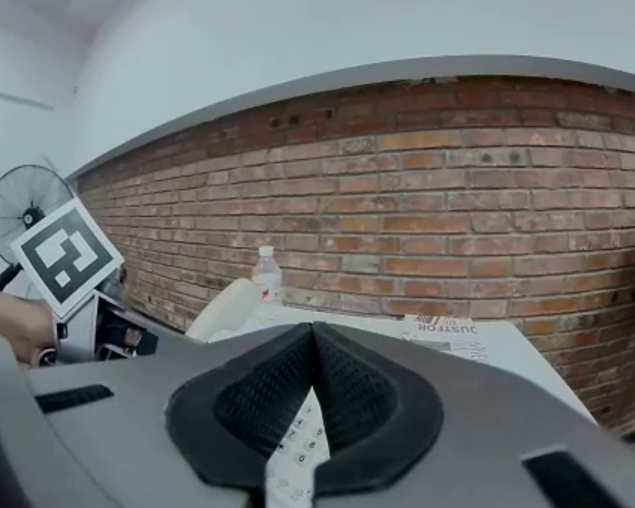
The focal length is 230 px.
**what is distance of point <421, 258> to the camera
Measure in cm.**
59.8

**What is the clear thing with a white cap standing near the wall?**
A plastic bottle

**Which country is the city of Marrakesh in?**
Morocco

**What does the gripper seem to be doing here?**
It seems to be holding a white object with numbered markings between its two black fingers.

**Out of point <187, 174> and point <454, 206>, which one is the farther away?**
point <187, 174>

**Is the point @ <225, 307> less than 12 cm from the camera?**
No.

**What distance is point <273, 295> from the camera at in cm?**
52.7

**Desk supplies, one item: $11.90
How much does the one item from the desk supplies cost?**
$11.90

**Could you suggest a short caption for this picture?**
Gripper at work by a brick wall

